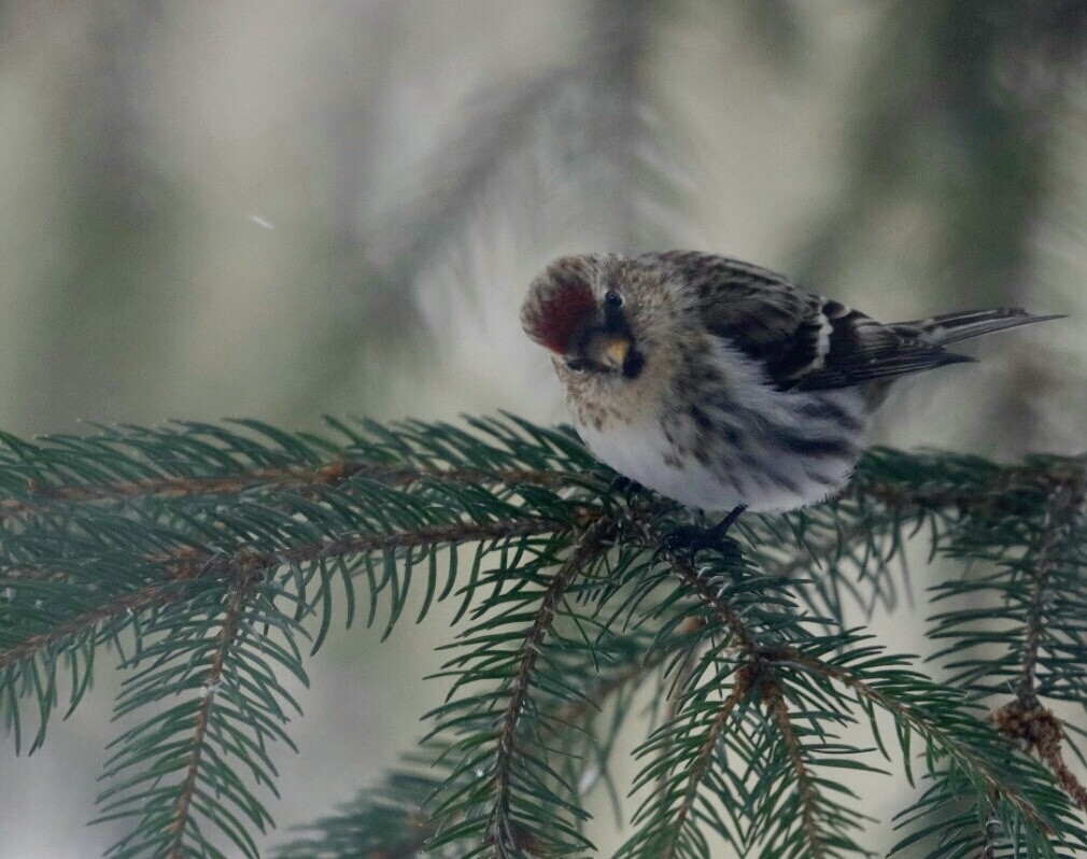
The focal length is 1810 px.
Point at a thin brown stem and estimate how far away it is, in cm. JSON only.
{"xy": [208, 702], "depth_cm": 31.0}
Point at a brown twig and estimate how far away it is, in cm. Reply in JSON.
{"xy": [913, 723], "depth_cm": 31.2}
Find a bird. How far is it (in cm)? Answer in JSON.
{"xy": [725, 371], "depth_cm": 44.0}
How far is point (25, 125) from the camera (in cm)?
47.3
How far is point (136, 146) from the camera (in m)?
0.47
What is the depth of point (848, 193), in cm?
48.7
